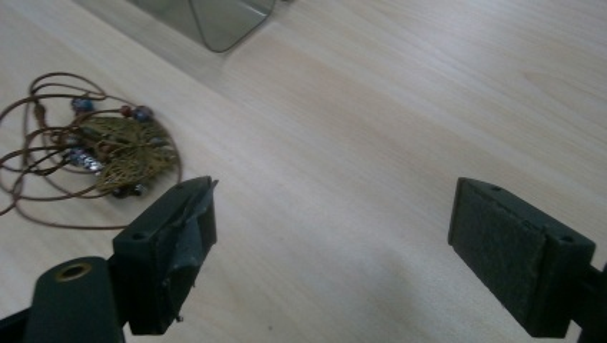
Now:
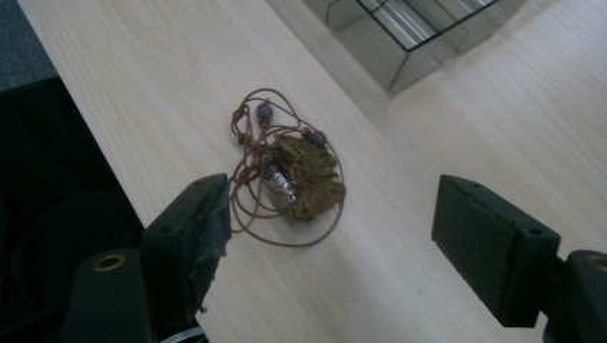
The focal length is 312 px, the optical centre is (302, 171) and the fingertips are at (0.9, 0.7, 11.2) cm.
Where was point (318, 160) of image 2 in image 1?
[138, 132]
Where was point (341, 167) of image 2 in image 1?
[174, 136]
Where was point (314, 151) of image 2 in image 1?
[133, 125]
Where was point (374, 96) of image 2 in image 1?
[206, 61]
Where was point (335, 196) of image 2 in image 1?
[161, 163]
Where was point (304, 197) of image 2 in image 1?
[109, 168]
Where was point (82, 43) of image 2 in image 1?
out of view
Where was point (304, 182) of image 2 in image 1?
[112, 154]
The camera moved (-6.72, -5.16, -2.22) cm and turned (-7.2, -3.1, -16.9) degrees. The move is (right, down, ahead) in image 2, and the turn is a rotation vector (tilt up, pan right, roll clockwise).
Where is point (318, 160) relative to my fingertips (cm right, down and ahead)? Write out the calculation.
In image 1: (138, 132)
Lens distortion: small
With the camera's turn undone = (138, 132) rotated by (7.2, 3.1, 16.9) degrees = (178, 49)
Parallax in x = 178 - 318 = -140 px
Pixels from centre = 178 - 302 = -124 px
Depth = (focal length × move right - pixels from centre × move ahead) / parallax = (312 × (-6.72) - (-124) × (-2.22)) / (-140) = (-2096.64 - 275.28) / (-140) = -2371.92 / (-140) = 16.9 cm
Right of the camera = (x - centre x) × depth / focal length = (318 - 302) × 16.9 / 312 = 0.9 cm
Down from the camera = (y - centre y) × depth / focal length = (160 - 171) × 16.9 / 312 = -0.6 cm
From the fingertips = (right, down, depth) - fingertips = (0.9, -0.6, 16.9) - (0.9, 0.7, 11.2) = (0.0, -1.3, 5.7) cm
Is that point where the fingertips would close? no
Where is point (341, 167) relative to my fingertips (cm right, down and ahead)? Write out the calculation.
In image 1: (174, 136)
Lens distortion: small
With the camera's turn undone = (174, 136) rotated by (7.2, 3.1, 16.9) degrees = (211, 63)
Parallax in x = 211 - 341 = -130 px
Pixels from centre = 211 - 302 = -91 px
Depth = (focal length × move right - pixels from centre × move ahead) / parallax = (312 × (-6.72) - (-91) × (-2.22)) / (-130) = (-2096.64 - 202.02) / (-130) = -2298.66 / (-130) = 17.7 cm
Right of the camera = (x - centre x) × depth / focal length = (341 - 302) × 17.7 / 312 = 2.2 cm
Down from the camera = (y - centre y) × depth / focal length = (167 - 171) × 17.7 / 312 = -0.2 cm
From the fingertips = (right, down, depth) - fingertips = (2.2, -0.2, 17.7) - (0.9, 0.7, 11.2) = (1.3, -0.9, 6.5) cm
Is that point where the fingertips would close? no
